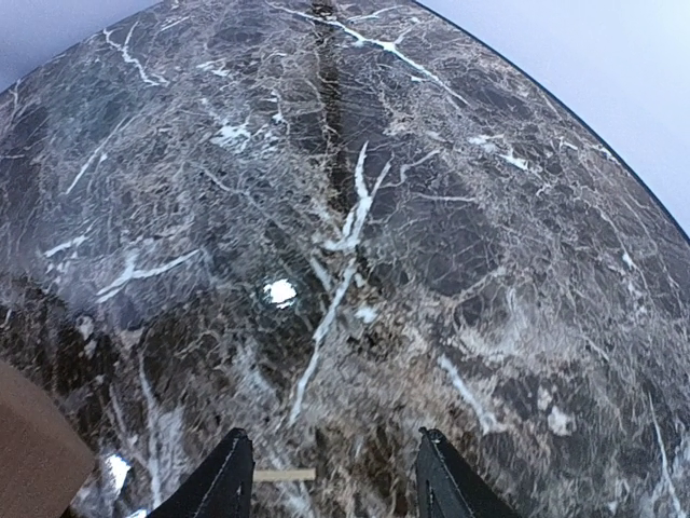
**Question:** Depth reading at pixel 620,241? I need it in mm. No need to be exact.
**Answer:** Approximately 183 millimetres

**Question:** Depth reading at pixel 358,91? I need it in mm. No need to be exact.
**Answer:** Approximately 257 millimetres

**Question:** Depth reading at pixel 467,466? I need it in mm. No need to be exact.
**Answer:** Approximately 71 millimetres

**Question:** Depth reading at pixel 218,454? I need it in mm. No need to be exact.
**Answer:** Approximately 76 millimetres

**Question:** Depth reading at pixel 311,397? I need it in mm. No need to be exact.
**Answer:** Approximately 157 millimetres

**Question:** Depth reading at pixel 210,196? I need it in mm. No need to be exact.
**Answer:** Approximately 217 millimetres

